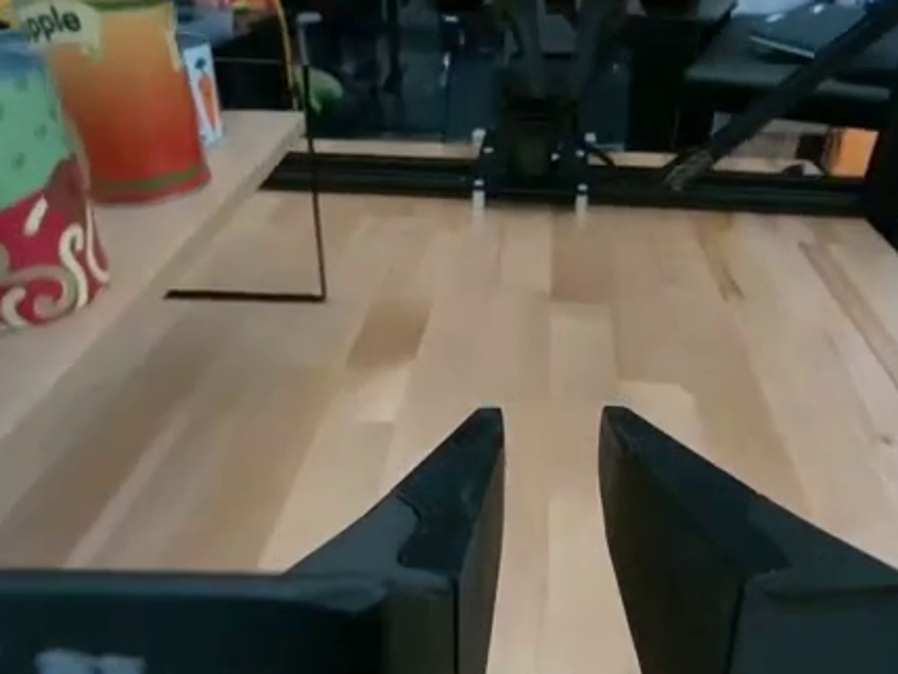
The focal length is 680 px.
How far is the can seen at (95, 13) laterally from where the fingertips are? Roughly is fine.
Left: 7 inches
fingertips to the can seen at (95, 13), forward component along the gripper's pointing direction only? Roughly is fine.
8 inches
Is the can seen at (95, 13) higher or lower than the gripper's aim point in the wrist camera, and by what distance? Roughly is fine.
Up: 3 inches
